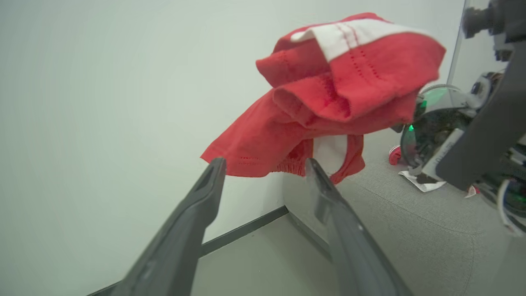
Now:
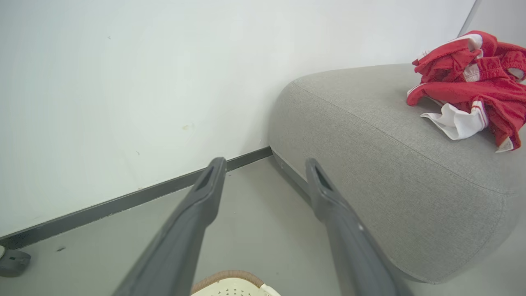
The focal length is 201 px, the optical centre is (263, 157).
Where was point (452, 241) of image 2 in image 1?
[441, 280]
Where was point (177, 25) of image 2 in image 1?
[210, 129]
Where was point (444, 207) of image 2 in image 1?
[426, 250]
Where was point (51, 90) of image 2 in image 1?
[128, 181]
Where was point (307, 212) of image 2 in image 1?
[325, 264]
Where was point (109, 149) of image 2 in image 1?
[160, 219]
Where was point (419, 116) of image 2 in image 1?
[397, 174]
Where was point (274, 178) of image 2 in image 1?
[292, 233]
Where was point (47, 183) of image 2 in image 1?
[114, 249]
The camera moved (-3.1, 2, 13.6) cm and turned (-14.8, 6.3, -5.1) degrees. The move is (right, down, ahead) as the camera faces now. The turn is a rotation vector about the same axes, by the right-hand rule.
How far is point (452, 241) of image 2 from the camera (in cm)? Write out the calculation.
Same point in image 1: (441, 280)
Lens distortion: too large to triangulate
Estimated depth ≈ 31.3 cm
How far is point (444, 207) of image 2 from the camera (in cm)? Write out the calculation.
Same point in image 1: (426, 250)
Lens distortion: too large to triangulate
Estimated depth ≈ 31.2 cm
